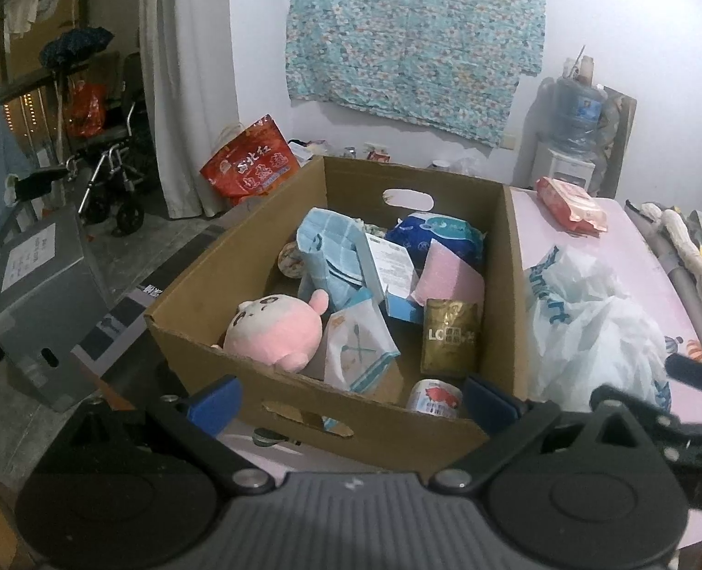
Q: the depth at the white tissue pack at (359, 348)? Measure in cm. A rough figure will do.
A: That's 28cm.
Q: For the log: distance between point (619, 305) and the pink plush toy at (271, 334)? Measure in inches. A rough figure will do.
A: Roughly 12in.
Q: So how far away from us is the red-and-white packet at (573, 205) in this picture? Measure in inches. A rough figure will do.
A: It's 22in away.
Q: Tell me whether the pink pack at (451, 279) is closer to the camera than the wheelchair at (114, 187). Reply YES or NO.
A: YES
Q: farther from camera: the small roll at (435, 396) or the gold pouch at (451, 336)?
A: The gold pouch is the more distant one.
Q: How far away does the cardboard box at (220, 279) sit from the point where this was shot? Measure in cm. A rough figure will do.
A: It's roughly 33cm from the lens.
